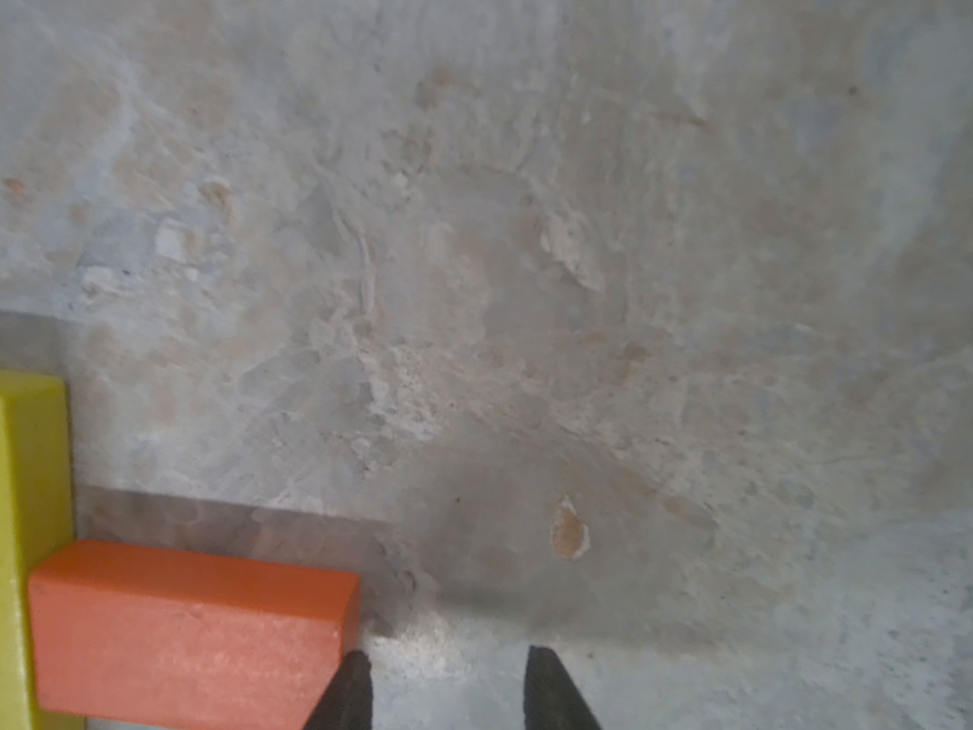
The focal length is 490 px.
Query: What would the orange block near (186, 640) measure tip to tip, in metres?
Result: Approximately 0.062 m
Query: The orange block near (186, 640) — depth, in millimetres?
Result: Approximately 94 mm
